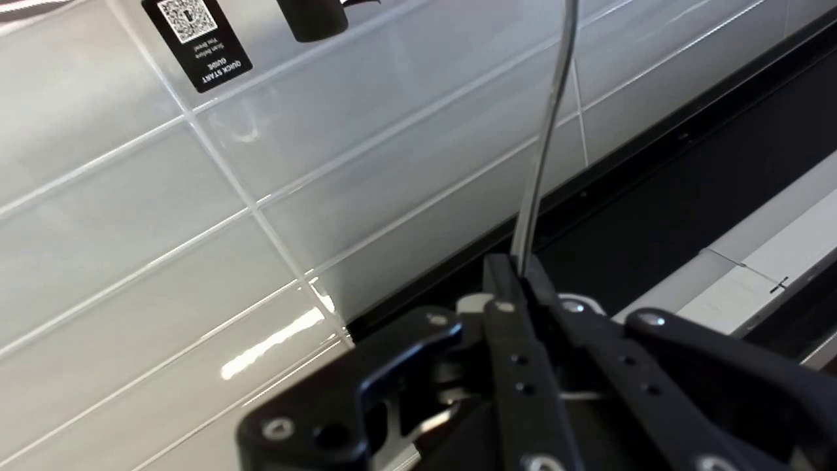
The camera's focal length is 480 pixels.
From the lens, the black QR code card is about 385 millimeters away.
